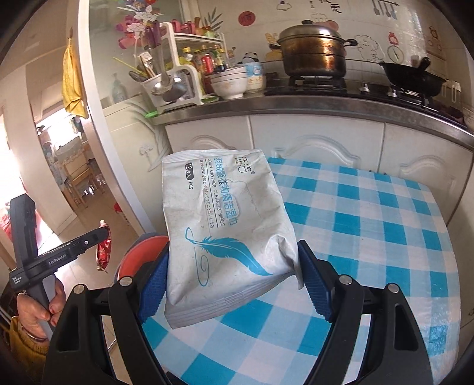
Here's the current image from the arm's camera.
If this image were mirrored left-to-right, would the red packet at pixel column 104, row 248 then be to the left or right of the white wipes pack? Right.
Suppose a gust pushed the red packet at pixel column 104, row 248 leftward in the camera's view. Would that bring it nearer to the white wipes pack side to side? No.
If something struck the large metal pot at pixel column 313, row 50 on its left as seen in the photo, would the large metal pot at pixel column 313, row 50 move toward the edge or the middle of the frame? The edge.
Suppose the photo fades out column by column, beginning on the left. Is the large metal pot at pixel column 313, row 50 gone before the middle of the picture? No.
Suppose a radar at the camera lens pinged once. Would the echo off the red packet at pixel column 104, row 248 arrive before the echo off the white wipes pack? No.
